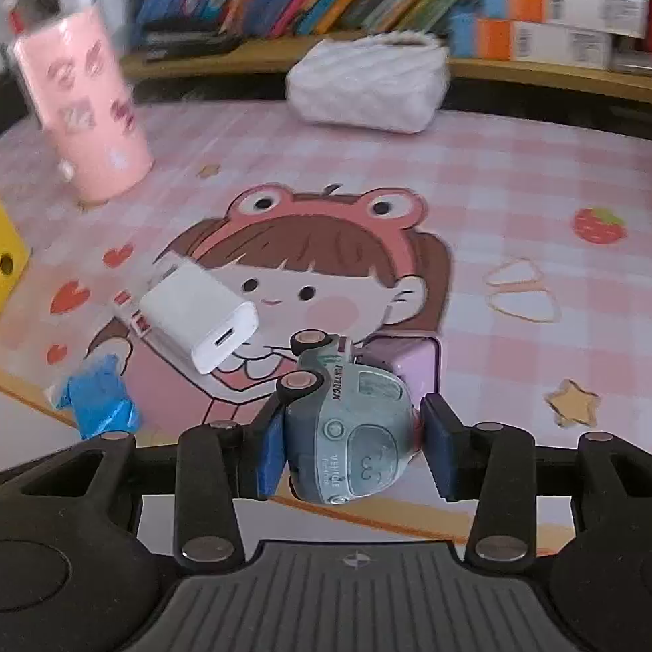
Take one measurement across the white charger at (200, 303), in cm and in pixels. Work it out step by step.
Actual size: about 4.3 cm
Edge pixels: (170, 347), (218, 280)
Apparent size = sqrt((218 - 170)^2 + (347 - 280)^2) = 82 px
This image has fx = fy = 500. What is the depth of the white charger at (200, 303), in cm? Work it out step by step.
Distance = focal length * actual size / apparent size = 500 * 4.3 / 82 = 26.2 cm
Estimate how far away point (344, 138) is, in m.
0.400
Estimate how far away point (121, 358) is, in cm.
26.1
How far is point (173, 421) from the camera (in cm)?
22.9
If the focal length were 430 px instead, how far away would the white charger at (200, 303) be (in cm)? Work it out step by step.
Distance = focal length * actual size / apparent size = 430 * 4.3 / 82 = 22.5 cm
